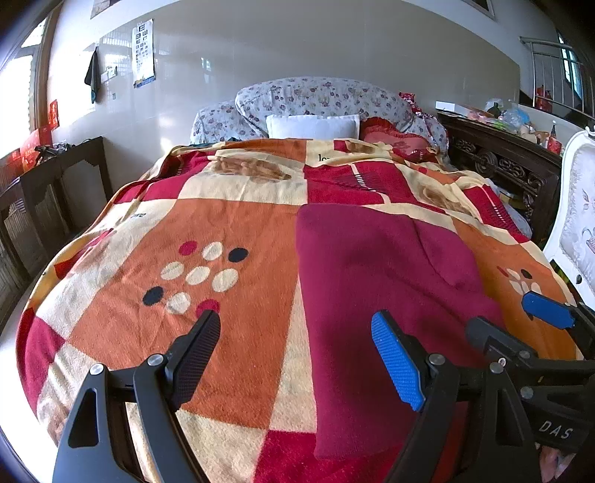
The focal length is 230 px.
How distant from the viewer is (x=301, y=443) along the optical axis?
0.426 ft

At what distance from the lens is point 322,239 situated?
22.9cm

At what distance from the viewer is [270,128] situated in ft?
3.002

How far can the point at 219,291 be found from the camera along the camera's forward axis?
0.259m

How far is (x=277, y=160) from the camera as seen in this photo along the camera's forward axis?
0.564 metres

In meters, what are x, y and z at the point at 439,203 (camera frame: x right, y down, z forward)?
(0.347, -0.112, 0.471)

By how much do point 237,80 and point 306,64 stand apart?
1.361 feet

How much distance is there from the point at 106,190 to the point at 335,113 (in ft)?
5.956

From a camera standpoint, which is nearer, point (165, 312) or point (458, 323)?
point (458, 323)

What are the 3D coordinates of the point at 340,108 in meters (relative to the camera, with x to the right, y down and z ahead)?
(0.206, -0.663, 0.916)

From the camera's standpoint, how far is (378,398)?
11.5cm

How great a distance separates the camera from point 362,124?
3.032 feet

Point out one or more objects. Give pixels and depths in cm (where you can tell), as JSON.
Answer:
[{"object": "patchwork blanket", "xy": [231, 297], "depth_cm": 25.2}, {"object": "red heart cushion", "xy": [394, 139], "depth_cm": 89.8}, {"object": "white chair", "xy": [576, 208]}, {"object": "dark red garment", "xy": [372, 268], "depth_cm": 18.8}, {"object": "dark wooden bench", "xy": [60, 186]}, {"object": "white pillow", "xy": [312, 126], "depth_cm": 86.4}]

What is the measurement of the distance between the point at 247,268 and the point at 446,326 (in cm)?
23.6

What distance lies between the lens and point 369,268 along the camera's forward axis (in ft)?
0.615

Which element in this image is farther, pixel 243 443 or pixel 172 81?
pixel 172 81

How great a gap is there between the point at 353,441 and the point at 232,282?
0.220 m

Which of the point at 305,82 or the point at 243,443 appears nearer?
the point at 243,443
